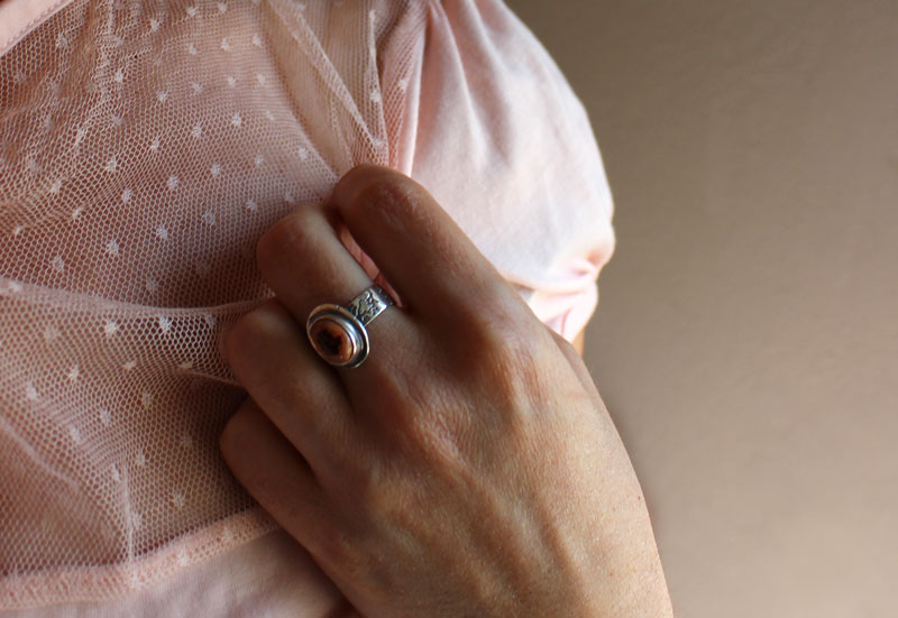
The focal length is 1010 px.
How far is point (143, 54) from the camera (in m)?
0.274
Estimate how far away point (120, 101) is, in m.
0.265
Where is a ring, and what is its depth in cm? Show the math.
Position in the image: (346, 328)
Opposite edges: (318, 354), (385, 291)
Span in pixels = √((385 - 318)² + (354 - 291)²) = 92 px
Physical span ≈ 2.2 cm
Depth = focal length × physical span / span in pixels = 1010 × 2.2 / 92 = 24.2 cm
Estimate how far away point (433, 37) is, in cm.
31.6
